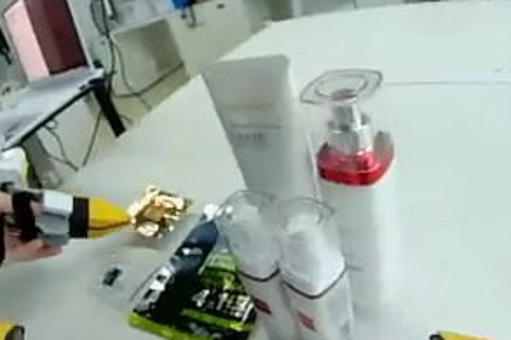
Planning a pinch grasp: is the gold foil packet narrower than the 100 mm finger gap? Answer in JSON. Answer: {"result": true}
